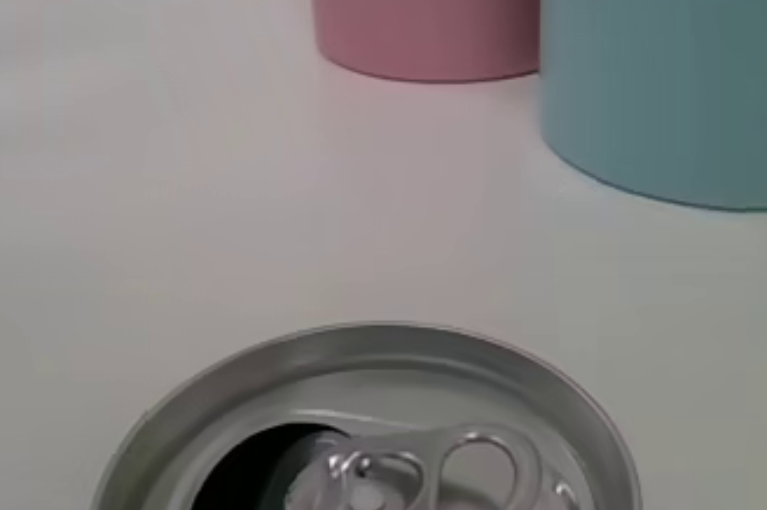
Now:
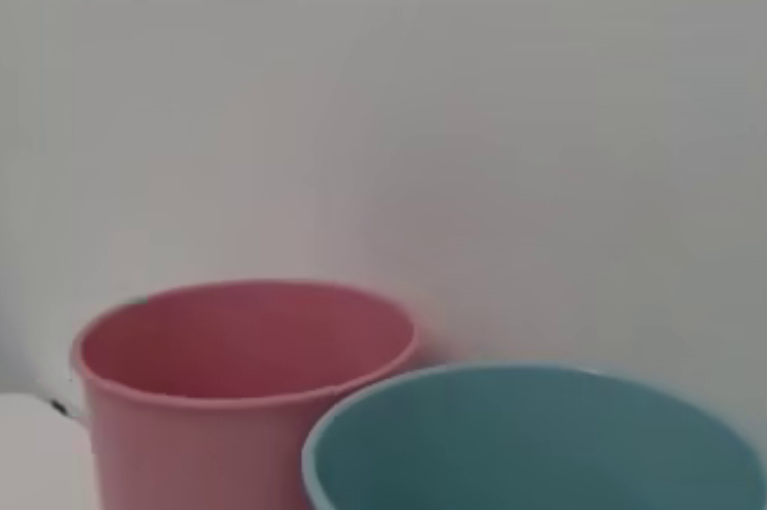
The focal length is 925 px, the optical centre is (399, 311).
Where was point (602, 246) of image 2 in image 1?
out of view
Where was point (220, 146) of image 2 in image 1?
out of view
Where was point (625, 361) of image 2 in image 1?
out of view
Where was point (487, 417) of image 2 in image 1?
out of view
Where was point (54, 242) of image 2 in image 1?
out of view
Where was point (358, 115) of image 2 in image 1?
out of view
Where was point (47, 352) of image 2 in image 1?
out of view
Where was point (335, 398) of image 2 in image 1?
out of view
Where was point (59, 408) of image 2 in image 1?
out of view
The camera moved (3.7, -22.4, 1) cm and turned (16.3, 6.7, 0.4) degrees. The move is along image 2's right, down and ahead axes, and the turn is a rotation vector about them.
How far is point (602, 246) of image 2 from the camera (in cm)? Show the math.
Match in image 1: out of view, so can't triangulate
Depth by eye ~ 40.2 cm
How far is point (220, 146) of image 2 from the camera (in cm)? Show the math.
Match in image 1: out of view, so can't triangulate
Depth by eye ~ 57.4 cm
